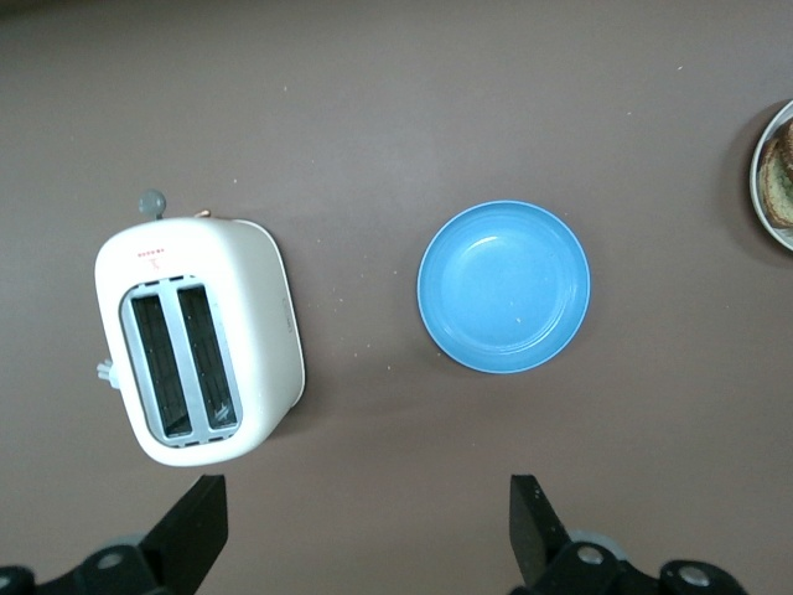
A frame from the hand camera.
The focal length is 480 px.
Measured across, the smooth glossy blue plate comes to 20.0 centimeters.
The satin white toaster appears at a camera distance of 43.3 centimeters.
